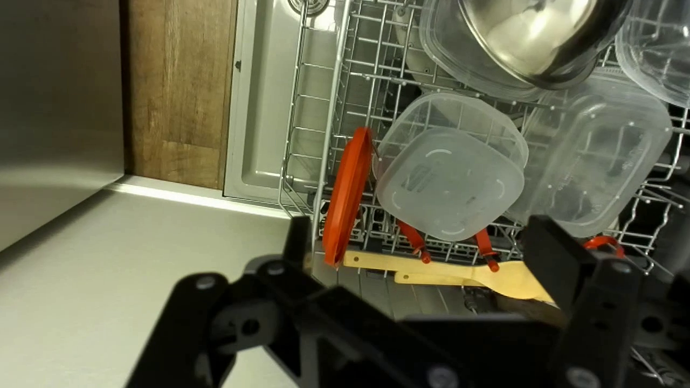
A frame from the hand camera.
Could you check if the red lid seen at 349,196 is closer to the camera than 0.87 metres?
Yep.
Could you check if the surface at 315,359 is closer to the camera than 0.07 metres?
Nope.
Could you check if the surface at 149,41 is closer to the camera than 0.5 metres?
Nope.
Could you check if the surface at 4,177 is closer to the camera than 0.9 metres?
Yep.
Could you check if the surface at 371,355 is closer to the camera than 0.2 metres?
Yep.
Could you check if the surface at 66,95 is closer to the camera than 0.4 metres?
Nope.
